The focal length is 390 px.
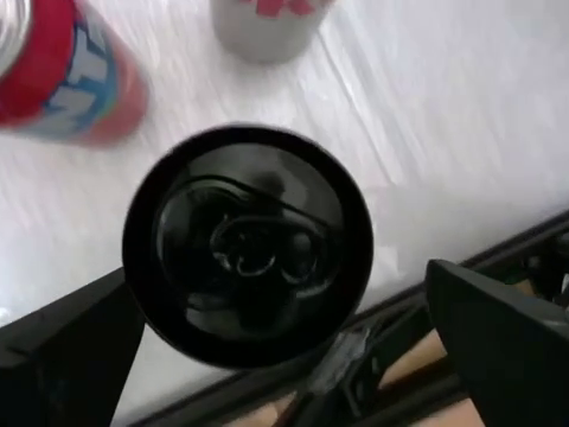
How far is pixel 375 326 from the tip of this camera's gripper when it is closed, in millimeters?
138

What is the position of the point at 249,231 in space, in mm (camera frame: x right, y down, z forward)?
(-9, 5, 101)

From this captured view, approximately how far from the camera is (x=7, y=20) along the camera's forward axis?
10.1cm

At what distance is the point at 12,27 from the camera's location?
102mm

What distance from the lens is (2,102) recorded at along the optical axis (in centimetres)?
11.1

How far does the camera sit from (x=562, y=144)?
10.19 inches

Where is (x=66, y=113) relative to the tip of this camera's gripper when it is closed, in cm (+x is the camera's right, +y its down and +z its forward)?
(-8.3, -5.6, 2.7)

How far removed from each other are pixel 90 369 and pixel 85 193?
189 mm

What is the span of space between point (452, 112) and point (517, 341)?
0.198 meters

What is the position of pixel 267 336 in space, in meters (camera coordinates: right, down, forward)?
(-0.005, 0.033, 0.103)

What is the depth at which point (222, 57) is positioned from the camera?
0.757ft

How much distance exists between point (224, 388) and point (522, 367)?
0.672ft

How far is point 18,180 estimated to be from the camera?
0.226 m

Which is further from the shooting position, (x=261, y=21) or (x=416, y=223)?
(x=416, y=223)

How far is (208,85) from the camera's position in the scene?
0.761 feet

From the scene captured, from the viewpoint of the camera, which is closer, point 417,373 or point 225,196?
point 225,196

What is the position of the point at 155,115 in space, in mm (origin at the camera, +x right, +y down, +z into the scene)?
(-79, -60, 231)

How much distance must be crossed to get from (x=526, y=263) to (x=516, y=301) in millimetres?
189

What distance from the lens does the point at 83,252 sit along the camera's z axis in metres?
0.235

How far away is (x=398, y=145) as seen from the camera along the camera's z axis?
248 mm

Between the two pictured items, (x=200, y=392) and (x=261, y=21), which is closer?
(x=261, y=21)

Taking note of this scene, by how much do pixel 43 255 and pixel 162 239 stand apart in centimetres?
18.2

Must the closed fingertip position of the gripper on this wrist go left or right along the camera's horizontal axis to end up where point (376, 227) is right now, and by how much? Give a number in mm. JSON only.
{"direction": "right", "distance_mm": 56}

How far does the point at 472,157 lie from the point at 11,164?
0.948ft

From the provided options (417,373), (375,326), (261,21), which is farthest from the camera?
(417,373)

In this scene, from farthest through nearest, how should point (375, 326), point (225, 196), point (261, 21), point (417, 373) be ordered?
point (417, 373) → point (375, 326) → point (261, 21) → point (225, 196)

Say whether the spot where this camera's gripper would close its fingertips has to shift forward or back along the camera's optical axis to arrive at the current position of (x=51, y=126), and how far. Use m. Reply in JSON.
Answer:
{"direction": "forward", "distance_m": 0.028}
